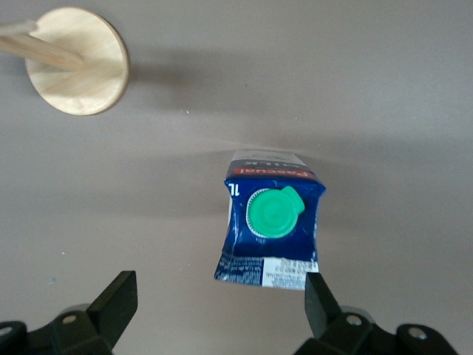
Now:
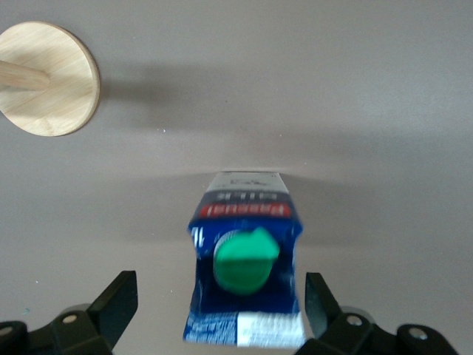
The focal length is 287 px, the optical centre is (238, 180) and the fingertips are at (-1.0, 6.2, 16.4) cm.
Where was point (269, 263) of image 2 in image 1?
[295, 215]
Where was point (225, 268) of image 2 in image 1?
[256, 217]
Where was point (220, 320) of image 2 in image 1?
[248, 264]
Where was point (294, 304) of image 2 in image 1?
[314, 253]
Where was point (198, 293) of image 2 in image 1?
[232, 238]
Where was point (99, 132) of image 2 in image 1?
[126, 112]
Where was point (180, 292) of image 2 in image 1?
[198, 265]
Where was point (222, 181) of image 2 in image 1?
[244, 154]
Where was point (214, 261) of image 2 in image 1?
[247, 211]
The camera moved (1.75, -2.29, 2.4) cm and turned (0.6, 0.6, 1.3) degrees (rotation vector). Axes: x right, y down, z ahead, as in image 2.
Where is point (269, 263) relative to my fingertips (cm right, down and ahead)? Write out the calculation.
Match in image 1: (295, 215)
Lens distortion: small
With the camera's turn undone = (295, 215) rotated by (-0.6, -0.6, -1.3) degrees = (293, 217)
Disparity in y = 217 - 263 = -46 px
Pixels from centre = 217 - 180 = 37 px
Depth = (focal length * move down - pixels from centre * move ahead) / disparity = (287 * (-2.29) - 37 * 2.4) / (-46) = (-657.23 - 88.8) / (-46) = -746.03 / (-46) = 16.2 cm
Right of the camera = (x - centre x) * depth / focal length = (269 - 238) * 16.2 / 287 = 1.7 cm
Down from the camera = (y - centre y) * depth / focal length = (263 - 180) * 16.2 / 287 = 4.7 cm
Offset = (right, down, depth) - fingertips = (1.7, 4.7, 16.2) - (-1.0, 6.2, 16.4) = (2.7, -1.5, -0.2) cm
Between the fingers? maybe
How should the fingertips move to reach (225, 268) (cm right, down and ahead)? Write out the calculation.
Match in image 1: (256, 217)
Lens distortion: small
With the camera's turn undone = (256, 217) rotated by (-0.6, -0.6, -1.3) degrees = (254, 220)
Disparity in y = 220 - 268 = -48 px
Pixels from centre = 220 - 180 = 40 px
Depth = (focal length * move down - pixels from centre * move ahead) / disparity = (287 * (-2.29) - 40 * 2.4) / (-48) = (-657.23 - 96) / (-48) = -753.23 / (-48) = 15.7 cm
Right of the camera = (x - centre x) * depth / focal length = (225 - 238) * 15.7 / 287 = -0.7 cm
Down from the camera = (y - centre y) * depth / focal length = (268 - 180) * 15.7 / 287 = 4.8 cm
Offset = (right, down, depth) - fingertips = (-0.7, 4.8, 15.7) - (-1.0, 6.2, 16.4) = (0.3, -1.4, -0.7) cm
Between the fingers? maybe
